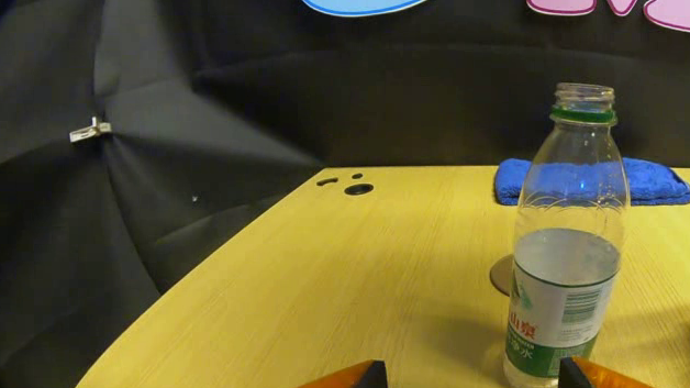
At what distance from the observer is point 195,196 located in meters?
0.751

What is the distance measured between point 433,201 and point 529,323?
36.7cm

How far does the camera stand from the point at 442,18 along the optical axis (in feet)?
1.603

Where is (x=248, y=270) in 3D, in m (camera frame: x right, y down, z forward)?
(-0.132, 0.109, 0.444)

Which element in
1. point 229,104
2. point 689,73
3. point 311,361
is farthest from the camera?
point 229,104

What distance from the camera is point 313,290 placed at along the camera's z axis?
37.9 cm

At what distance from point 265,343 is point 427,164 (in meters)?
0.474

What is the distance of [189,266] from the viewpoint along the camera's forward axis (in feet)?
2.338

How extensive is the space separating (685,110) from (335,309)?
2.227 feet

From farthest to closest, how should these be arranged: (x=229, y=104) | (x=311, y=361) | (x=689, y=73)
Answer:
(x=229, y=104)
(x=689, y=73)
(x=311, y=361)

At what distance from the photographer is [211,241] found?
75.6cm

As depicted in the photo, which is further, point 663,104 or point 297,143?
point 297,143

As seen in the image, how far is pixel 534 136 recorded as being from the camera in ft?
1.770

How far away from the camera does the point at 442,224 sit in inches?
17.96

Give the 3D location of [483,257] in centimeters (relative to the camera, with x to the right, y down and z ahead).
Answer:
(15.4, 8.3, 36.8)

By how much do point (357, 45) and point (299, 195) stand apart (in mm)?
320

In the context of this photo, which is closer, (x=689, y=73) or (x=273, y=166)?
(x=689, y=73)

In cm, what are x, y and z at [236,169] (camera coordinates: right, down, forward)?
(-24.4, -5.9, 75.2)

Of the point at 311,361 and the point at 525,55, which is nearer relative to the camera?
the point at 311,361

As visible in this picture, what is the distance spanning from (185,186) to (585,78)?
2.700 ft

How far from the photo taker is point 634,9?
345mm

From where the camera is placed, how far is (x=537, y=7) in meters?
0.415

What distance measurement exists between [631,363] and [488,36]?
1.778 feet
